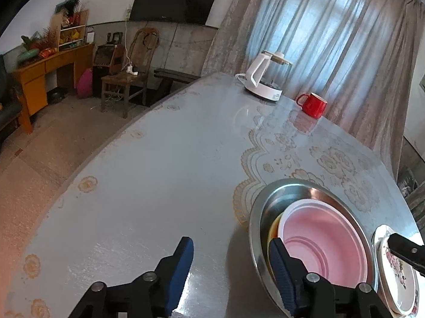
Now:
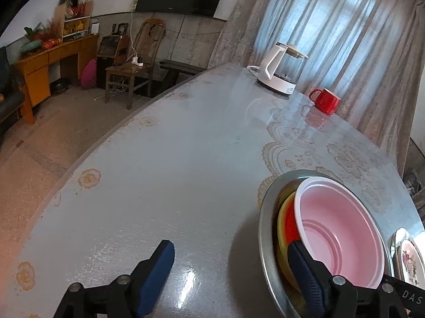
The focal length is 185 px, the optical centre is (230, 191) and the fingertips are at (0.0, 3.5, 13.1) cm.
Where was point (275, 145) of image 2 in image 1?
[255, 150]
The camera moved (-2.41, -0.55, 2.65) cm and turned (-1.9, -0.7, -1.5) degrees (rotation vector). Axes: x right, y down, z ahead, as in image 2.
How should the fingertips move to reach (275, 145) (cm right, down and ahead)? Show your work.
Match in image 1: (255, 150)
Lens distortion: too large to triangulate
Depth ≈ 29.3 cm
Right of the camera ≈ 7.5 cm
Down from the camera ≈ -7.8 cm
From the fingertips = (right, down, depth) - fingertips = (7.5, -7.8, 29.3) - (0.0, 3.5, 13.1) = (7.5, -11.3, 16.2) cm
Between the fingers? no
